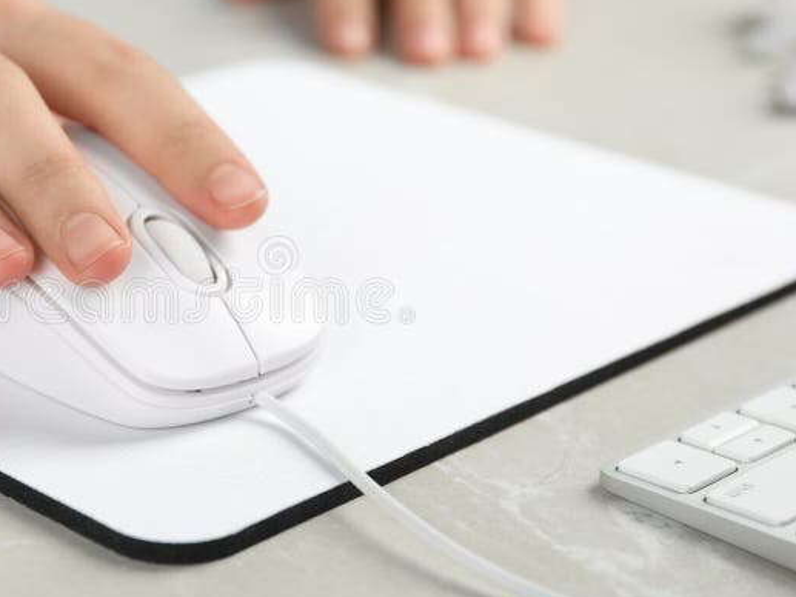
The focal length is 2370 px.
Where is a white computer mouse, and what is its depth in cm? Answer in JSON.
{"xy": [140, 320], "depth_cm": 49.3}
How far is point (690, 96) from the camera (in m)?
0.71
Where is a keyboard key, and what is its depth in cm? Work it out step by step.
Position in the image: (676, 466)
Endpoints: (619, 463), (735, 470)
Size in pixels = sqrt((735 - 619)^2 + (470 - 463)^2) = 116 px
Real size: about 2.3 cm
Depth = focal length * real size / size in pixels = 2370 * 2.3 / 116 = 47.0 cm
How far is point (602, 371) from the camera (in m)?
0.52
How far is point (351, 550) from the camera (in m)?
0.46
